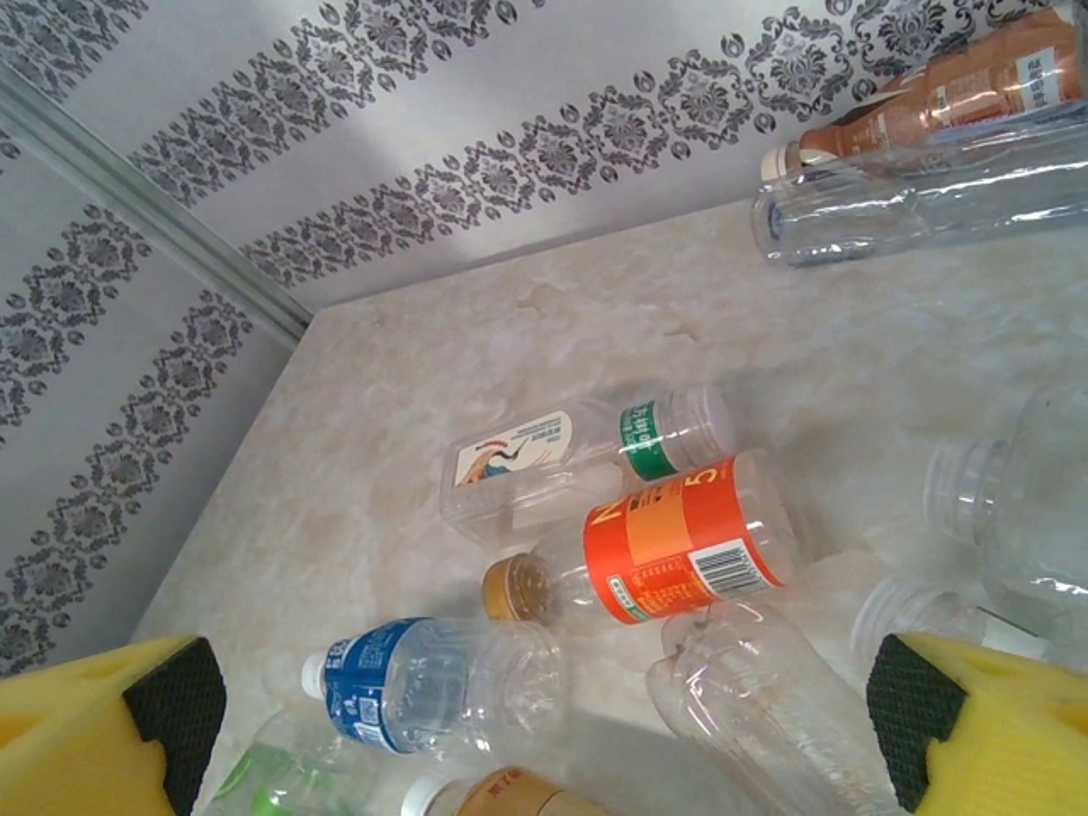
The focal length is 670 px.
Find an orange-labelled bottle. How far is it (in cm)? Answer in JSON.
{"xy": [680, 544], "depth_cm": 27.5}
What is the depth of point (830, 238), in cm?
37.4
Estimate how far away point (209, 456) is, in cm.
75.1
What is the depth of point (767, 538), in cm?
26.4
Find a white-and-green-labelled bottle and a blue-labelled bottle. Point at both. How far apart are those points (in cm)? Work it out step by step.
White-and-green-labelled bottle: at (578, 451), depth: about 34.5 cm
Blue-labelled bottle: at (408, 680), depth: about 32.8 cm
Gap across the image: about 14.1 cm
Depth gap = 34.5 - 32.8 = 1.7 cm
Total distance = sqrt(gap across the image^2 + depth gap^2) = sqrt(14.1^2 + 1.7^2) = 14.2 cm
